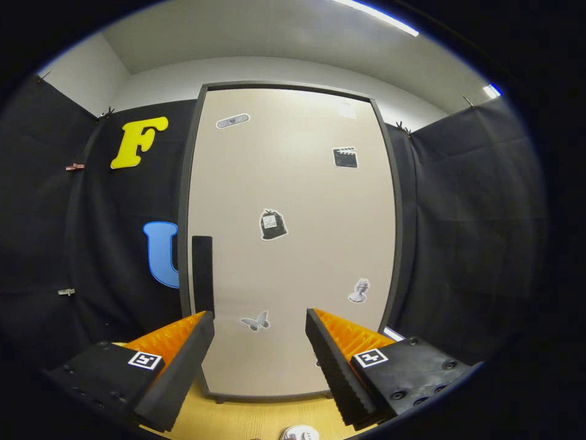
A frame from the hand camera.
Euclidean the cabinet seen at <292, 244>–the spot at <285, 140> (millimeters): 192
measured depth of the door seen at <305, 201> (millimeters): 301
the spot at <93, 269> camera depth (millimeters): 512
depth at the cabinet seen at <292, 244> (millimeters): 293
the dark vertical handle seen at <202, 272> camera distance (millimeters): 272
